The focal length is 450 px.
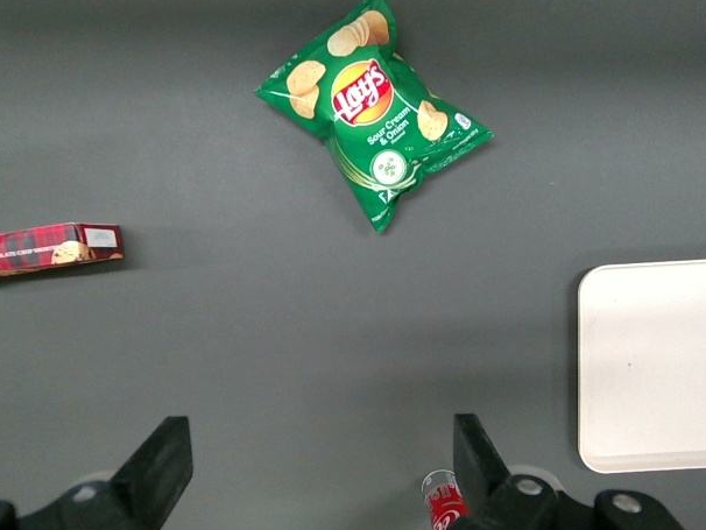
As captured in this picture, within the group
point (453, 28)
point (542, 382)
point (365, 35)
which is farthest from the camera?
point (542, 382)

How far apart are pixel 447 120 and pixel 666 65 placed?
286 millimetres

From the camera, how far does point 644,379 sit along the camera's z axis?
0.565 meters

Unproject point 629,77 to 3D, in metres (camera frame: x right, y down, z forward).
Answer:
(0.327, -0.222, 0.535)

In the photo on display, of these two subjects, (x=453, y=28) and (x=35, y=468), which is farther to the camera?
(x=35, y=468)

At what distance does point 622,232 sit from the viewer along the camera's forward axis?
55.1 cm

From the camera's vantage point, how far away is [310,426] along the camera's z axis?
57.2cm

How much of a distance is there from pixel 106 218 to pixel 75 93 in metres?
0.149

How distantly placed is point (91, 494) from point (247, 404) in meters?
0.487

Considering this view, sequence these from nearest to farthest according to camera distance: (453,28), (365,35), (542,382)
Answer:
1. (365,35)
2. (453,28)
3. (542,382)

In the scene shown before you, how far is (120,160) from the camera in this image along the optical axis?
21.25 inches

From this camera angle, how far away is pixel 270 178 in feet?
1.783

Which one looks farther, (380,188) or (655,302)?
(655,302)

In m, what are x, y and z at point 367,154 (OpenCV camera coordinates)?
(0.015, -0.116, 0.477)

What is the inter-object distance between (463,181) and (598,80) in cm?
19.7

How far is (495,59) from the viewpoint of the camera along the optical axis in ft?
1.747

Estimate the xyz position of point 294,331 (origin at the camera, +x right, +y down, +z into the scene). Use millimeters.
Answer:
(-73, 83, 561)

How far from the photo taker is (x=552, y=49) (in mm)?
532

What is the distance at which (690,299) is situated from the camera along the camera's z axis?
1.828ft

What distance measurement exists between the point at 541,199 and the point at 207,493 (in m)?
0.562

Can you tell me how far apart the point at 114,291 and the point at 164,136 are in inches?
7.85

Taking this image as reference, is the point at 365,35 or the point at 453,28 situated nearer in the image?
the point at 365,35

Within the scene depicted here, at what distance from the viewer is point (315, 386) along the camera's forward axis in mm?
567
